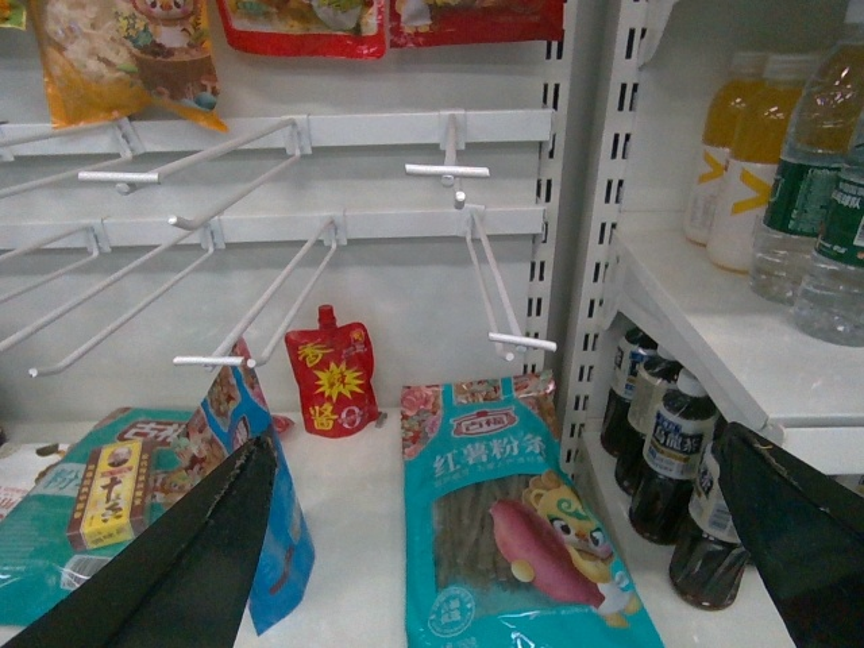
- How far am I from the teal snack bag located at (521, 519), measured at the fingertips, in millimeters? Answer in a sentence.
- The teal snack bag located at (521, 519) lies roughly 426 mm from the fingertips.
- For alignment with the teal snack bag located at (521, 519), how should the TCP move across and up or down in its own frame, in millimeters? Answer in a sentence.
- Aligning the claw with the teal snack bag located at (521, 519) in gripper coordinates takes 65 mm right and 326 mm down.
